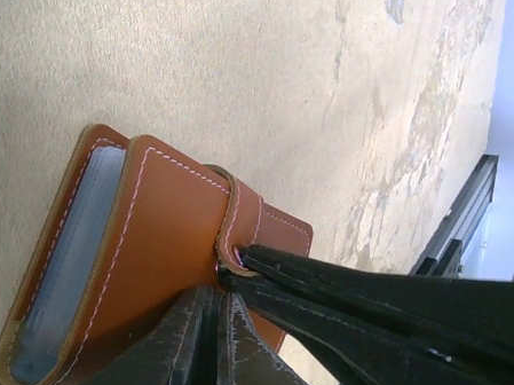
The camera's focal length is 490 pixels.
### Is the gripper currently to the right of the card holder at (153, 215), so that it must move left? (Y/N)
Y

